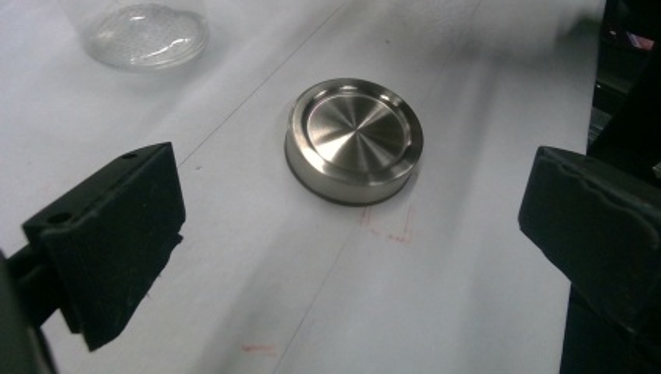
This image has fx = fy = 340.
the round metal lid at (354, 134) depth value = 17.5 centimeters
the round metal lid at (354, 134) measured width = 6.7 centimeters
